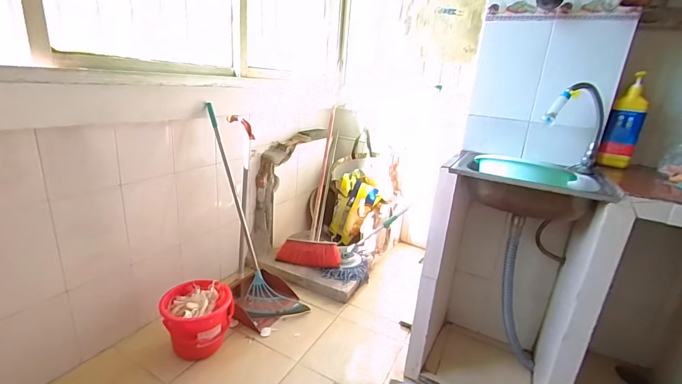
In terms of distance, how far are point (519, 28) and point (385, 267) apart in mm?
1304

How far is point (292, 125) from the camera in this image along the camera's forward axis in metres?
2.15

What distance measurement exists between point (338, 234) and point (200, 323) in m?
0.97

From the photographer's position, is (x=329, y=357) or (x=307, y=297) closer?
(x=329, y=357)

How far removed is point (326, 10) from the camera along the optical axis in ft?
6.77

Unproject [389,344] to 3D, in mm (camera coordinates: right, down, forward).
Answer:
(192, 603, 1366)

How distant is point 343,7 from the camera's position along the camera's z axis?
2.08 meters

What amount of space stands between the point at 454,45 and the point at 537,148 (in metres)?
1.00

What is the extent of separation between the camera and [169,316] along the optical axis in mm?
1138

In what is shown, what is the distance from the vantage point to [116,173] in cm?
112.9

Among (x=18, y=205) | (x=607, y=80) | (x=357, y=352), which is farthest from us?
(x=357, y=352)

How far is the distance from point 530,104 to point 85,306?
1.62 meters

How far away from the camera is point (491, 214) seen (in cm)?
128.9

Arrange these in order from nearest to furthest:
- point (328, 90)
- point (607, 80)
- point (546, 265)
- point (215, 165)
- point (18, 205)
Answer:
point (18, 205) < point (607, 80) < point (546, 265) < point (215, 165) < point (328, 90)

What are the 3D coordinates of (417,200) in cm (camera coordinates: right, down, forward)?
(48.0, 5.2, 214.9)

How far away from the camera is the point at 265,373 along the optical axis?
1187mm

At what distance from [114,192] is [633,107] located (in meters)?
1.66

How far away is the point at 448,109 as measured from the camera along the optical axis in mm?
2004

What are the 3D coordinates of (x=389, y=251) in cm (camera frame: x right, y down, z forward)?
(29.2, 35.4, 205.7)

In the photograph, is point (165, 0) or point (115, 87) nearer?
point (115, 87)

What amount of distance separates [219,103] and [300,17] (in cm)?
105.2

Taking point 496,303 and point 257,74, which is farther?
point 257,74

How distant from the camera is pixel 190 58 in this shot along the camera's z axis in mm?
1337
